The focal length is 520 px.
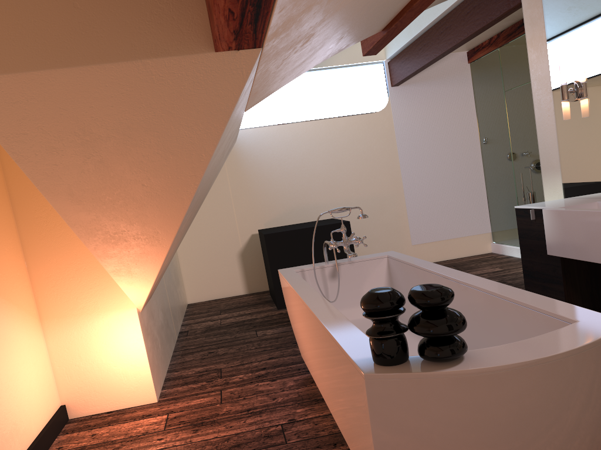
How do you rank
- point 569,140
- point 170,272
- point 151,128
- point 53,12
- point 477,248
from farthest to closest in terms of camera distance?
point 477,248 → point 170,272 → point 569,140 → point 151,128 → point 53,12

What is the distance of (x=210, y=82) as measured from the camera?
1490 mm

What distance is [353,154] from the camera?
20.5 ft

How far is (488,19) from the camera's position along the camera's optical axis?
13.2 feet

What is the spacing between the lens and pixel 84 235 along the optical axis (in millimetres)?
2157

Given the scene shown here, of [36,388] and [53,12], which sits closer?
[53,12]

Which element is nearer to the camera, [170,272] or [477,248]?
[170,272]

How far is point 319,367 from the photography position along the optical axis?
7.75 ft

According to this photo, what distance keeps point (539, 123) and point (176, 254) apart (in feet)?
13.0

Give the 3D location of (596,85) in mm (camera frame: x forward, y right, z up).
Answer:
(3001, 1709, 928)

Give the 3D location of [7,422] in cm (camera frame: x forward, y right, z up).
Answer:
(243, -137, -83)

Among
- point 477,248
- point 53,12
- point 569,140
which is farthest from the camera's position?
point 477,248

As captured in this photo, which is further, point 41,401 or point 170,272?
point 170,272

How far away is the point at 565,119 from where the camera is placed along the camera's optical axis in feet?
10.5

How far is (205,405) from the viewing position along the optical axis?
3.05 meters

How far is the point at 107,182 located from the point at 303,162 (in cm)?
447

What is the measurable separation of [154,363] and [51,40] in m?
2.38

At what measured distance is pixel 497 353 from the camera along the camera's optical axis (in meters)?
1.40

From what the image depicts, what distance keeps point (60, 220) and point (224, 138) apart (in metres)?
1.52

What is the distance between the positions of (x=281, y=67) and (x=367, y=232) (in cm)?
448

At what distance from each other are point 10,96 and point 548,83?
3232 mm

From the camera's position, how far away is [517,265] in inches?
223

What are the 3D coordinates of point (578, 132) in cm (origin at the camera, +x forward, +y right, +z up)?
(321, 172, 70)
